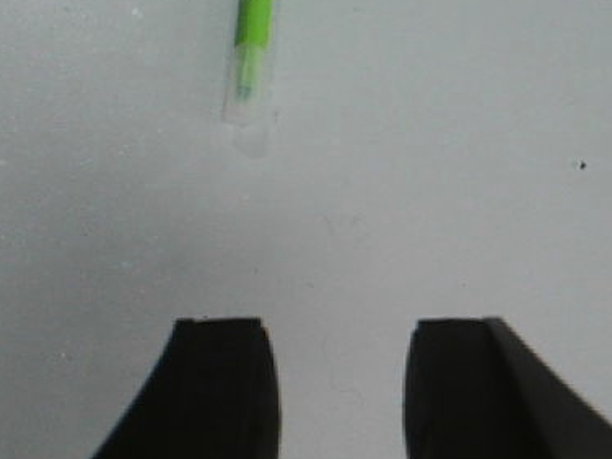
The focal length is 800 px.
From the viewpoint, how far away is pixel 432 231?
0.366 metres

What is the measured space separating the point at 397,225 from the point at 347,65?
0.267ft

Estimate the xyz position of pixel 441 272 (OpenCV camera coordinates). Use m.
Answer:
(0.061, 0.019, 0.363)

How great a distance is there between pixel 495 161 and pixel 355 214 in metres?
0.073

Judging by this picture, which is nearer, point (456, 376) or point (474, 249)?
point (456, 376)

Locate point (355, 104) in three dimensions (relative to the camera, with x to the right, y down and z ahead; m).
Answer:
(0.024, -0.059, 0.377)

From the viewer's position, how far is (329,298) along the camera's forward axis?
35.4 centimetres

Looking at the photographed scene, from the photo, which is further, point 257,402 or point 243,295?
point 243,295

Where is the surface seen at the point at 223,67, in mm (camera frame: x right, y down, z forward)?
(-39, -76, 374)

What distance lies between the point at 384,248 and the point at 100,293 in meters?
0.125

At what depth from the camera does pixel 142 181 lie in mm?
356

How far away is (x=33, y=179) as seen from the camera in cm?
35.1

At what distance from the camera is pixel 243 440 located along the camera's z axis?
8.6 centimetres

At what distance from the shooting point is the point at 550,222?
374mm

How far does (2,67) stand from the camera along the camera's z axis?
361mm

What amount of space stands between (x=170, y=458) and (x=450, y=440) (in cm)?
3.0

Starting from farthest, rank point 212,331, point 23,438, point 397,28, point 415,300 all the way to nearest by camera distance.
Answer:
1. point 397,28
2. point 415,300
3. point 23,438
4. point 212,331

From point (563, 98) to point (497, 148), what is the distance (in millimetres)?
45

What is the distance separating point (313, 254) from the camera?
358 mm

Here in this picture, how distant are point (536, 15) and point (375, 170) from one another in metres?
0.121

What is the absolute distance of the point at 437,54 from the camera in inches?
15.25

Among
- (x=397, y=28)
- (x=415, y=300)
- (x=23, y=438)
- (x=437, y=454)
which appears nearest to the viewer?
(x=437, y=454)
